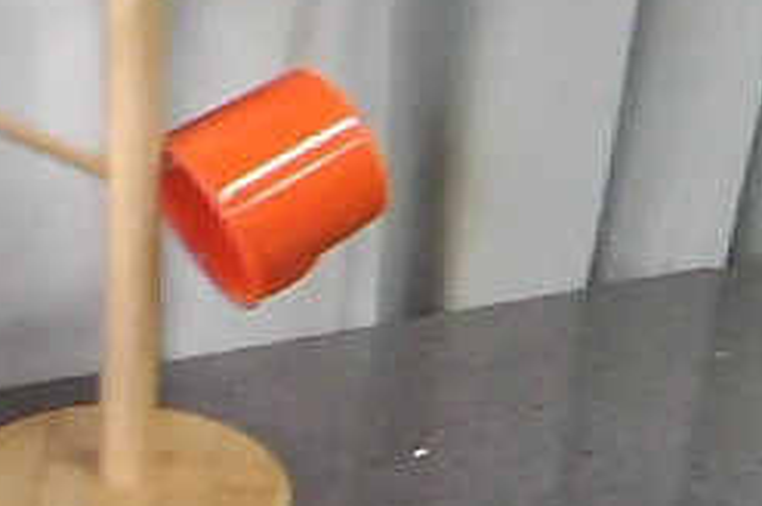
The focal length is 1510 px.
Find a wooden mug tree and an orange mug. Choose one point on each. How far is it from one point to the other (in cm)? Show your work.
Wooden mug tree: at (131, 492), depth ≈ 57.4 cm
Orange mug: at (276, 177), depth ≈ 53.3 cm
Difference across the image ≈ 12.7 cm
Depth difference = 57.4 − 53.3 = 4.1 cm
Straight-line distance = √(difference across the image² + depth difference²) = √(12.7² + 4.1²) = 13.3 cm
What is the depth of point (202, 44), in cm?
66.6
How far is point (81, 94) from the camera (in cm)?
62.9
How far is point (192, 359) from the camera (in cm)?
70.4
